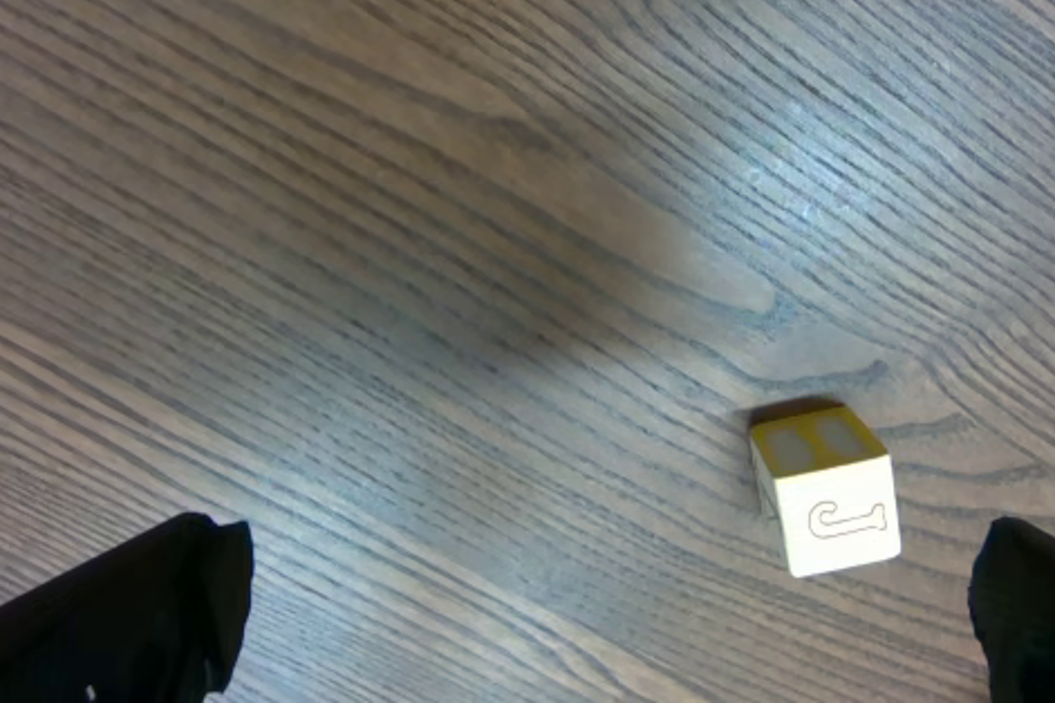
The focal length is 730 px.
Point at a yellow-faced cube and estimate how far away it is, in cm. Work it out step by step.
Location: (818, 455)
Edge pixels: (811, 412), (844, 568)
Apparent size = sqrt((844 - 811)^2 + (568 - 412)^2) = 159 px
Real size ≈ 4.1 cm
Distance = focal length * real size / apparent size = 730 * 4.1 / 159 = 18.8 cm
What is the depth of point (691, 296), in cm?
19.8
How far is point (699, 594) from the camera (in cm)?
22.5
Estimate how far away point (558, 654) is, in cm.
23.1
